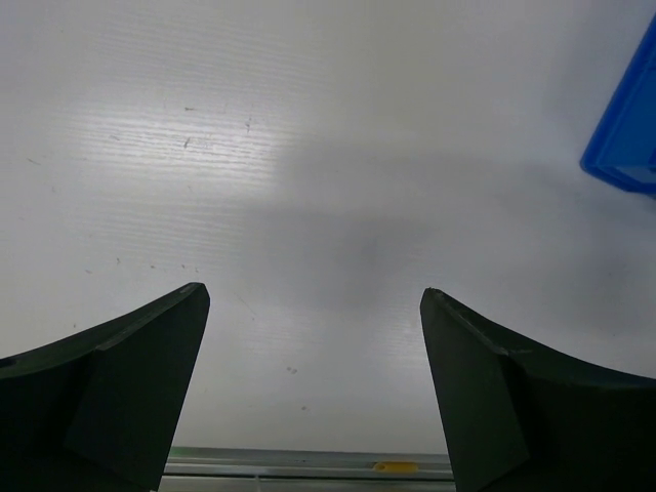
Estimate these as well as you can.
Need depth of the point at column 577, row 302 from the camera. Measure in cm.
Roughly 37.2 centimeters.
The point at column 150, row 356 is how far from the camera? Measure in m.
Around 0.099 meters.
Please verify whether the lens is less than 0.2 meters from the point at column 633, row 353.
Nope.
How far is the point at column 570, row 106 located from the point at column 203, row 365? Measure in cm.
My estimate is 38.4 centimeters.
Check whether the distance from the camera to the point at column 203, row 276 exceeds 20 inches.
Nope.
